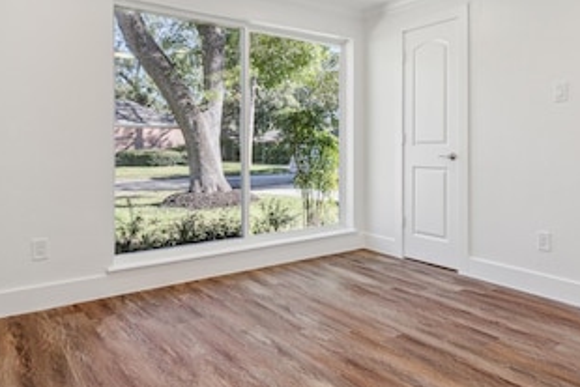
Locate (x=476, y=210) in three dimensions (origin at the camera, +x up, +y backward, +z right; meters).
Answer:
(-0.12, -3.49, 1.43)

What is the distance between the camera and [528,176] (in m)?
3.10

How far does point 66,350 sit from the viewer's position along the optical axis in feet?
8.47

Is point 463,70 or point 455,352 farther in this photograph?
point 463,70

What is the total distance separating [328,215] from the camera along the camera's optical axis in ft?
14.9

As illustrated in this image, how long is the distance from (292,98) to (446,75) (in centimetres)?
139

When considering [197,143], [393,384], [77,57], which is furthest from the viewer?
[197,143]

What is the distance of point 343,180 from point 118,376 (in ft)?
9.13

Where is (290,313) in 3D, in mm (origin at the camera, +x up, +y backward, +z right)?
(-696, -2953, 30)

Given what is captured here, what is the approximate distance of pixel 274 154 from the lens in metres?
4.21

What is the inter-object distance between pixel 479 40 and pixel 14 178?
325cm

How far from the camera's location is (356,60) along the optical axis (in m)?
4.37

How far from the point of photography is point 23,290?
3144 mm

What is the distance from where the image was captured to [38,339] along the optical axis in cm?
274

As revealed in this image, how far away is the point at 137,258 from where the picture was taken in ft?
11.8

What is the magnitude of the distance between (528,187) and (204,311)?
2272mm

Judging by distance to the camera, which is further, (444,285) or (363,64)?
(363,64)

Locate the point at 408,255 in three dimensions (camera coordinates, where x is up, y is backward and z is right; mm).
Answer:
(-522, -4132, 1064)

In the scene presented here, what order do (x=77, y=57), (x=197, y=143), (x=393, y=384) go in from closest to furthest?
1. (x=393, y=384)
2. (x=77, y=57)
3. (x=197, y=143)

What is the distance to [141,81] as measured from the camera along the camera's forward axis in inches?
139

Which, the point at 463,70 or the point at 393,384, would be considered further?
the point at 463,70

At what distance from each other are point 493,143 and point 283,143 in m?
1.81

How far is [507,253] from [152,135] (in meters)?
2.72
